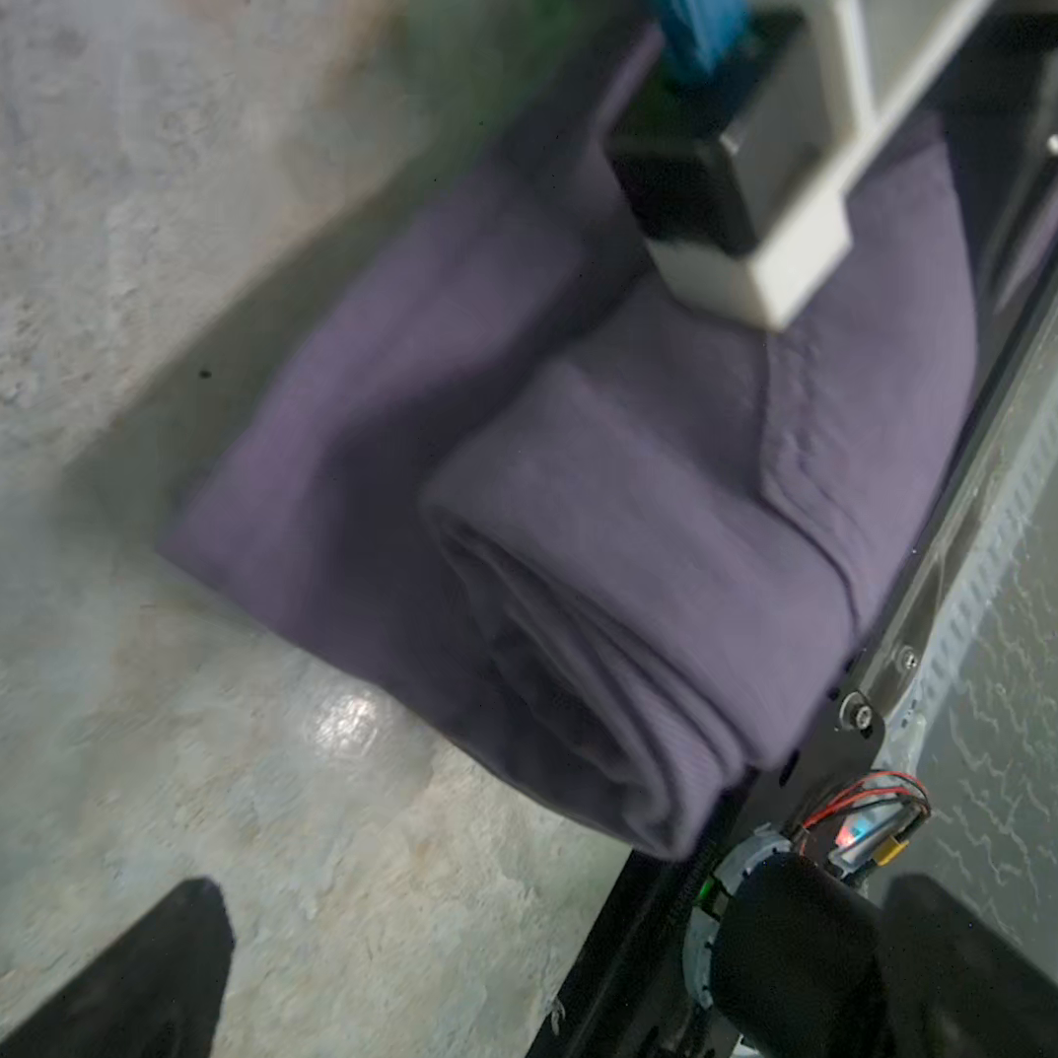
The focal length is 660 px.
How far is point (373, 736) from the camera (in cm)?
18.0
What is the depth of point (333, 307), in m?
0.151
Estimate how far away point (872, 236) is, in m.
0.142
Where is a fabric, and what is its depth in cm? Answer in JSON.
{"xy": [562, 502], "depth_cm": 12.9}
